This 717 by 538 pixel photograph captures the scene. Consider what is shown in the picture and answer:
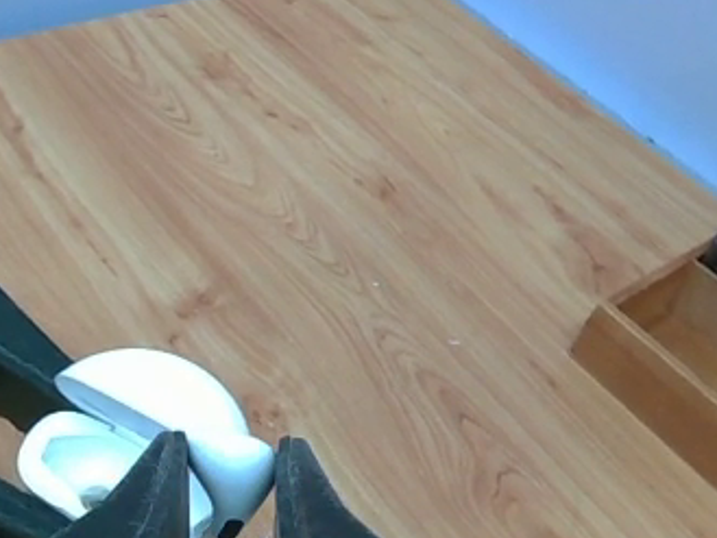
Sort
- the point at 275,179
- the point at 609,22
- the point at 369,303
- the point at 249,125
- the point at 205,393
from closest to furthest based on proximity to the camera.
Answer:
the point at 205,393, the point at 369,303, the point at 275,179, the point at 249,125, the point at 609,22

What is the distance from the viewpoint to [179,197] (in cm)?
58.3

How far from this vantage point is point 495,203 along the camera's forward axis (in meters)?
0.644

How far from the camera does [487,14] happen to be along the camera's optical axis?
876 mm

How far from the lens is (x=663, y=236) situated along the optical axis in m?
0.657

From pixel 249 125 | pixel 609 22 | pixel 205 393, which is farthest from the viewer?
pixel 609 22

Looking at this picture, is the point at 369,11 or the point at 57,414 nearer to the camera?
the point at 57,414

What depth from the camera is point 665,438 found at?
51.1 cm

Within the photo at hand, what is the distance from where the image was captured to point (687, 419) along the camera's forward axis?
493 mm

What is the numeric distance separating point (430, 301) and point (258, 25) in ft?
1.120

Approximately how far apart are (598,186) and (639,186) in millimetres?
36

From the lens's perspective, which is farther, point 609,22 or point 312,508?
point 609,22

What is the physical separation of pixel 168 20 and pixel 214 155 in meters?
0.188

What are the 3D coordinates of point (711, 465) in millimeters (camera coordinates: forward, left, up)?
(492, -199, -112)

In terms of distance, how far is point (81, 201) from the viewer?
1.837 feet

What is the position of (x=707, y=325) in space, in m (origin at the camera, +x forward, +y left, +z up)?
(0.563, -0.221, -0.037)

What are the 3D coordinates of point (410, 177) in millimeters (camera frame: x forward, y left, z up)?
(647, -37, 67)

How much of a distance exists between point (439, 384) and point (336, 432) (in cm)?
7.5

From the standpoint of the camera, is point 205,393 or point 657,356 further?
point 657,356

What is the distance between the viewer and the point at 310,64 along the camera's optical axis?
0.732 m

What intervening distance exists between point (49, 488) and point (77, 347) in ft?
1.045

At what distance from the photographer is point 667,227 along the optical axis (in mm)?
665

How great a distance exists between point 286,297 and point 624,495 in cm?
22.9
